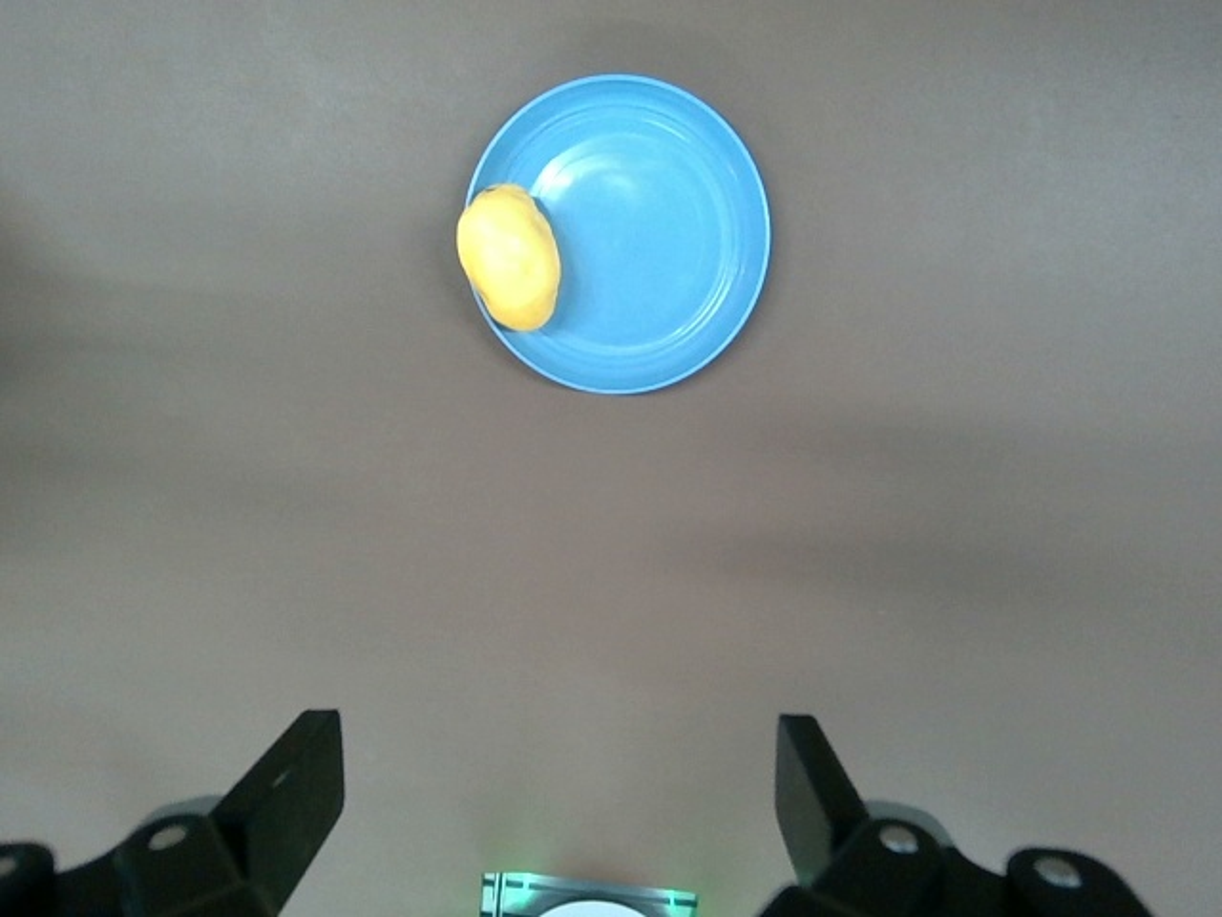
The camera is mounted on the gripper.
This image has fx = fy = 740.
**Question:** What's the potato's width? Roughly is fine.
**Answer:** 59 millimetres

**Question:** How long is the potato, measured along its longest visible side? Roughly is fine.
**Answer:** 86 millimetres

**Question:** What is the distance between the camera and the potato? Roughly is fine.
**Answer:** 443 millimetres

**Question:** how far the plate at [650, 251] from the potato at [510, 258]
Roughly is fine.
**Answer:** 106 millimetres

